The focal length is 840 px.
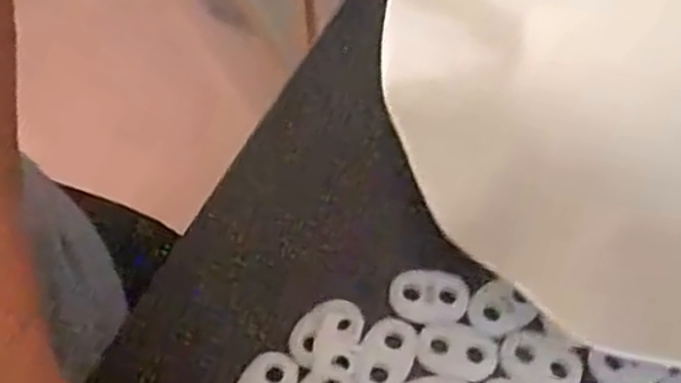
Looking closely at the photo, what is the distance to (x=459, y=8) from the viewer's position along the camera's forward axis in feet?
0.89

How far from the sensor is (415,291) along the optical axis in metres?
0.24

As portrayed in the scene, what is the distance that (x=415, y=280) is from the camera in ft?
0.80

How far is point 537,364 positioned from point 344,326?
5.4cm

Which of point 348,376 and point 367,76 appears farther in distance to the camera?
point 367,76

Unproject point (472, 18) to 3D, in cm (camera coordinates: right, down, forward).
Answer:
(4.2, -5.6, 27.0)

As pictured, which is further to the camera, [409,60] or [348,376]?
[409,60]

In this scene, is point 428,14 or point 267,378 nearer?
point 267,378

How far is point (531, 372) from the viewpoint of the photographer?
234 millimetres

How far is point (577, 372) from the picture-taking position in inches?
9.22

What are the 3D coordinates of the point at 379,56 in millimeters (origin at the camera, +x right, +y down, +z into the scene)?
(12, -41, 257)

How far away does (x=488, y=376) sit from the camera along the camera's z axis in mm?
235

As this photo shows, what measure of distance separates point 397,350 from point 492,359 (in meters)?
0.03

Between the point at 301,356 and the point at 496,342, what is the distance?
0.179 ft

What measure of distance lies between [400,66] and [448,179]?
0.04m

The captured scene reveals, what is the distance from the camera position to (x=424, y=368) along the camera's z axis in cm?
23.8

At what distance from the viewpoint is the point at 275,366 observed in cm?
23.8

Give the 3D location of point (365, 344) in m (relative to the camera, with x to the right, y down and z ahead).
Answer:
(0.007, 0.042, 0.234)

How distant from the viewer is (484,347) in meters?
0.24
